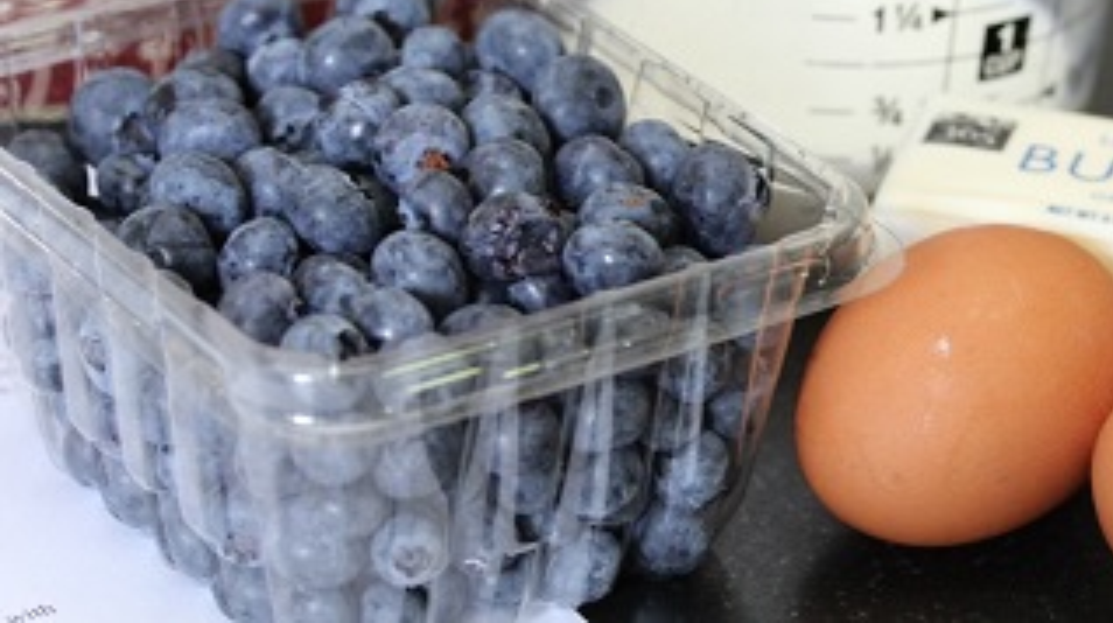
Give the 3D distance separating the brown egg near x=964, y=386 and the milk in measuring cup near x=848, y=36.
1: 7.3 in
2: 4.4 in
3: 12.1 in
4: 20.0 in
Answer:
2: 4.4 in
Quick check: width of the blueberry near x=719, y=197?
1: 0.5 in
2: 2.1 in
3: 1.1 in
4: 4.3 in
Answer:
1: 0.5 in
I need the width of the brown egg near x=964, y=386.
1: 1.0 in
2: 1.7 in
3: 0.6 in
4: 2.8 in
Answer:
2: 1.7 in
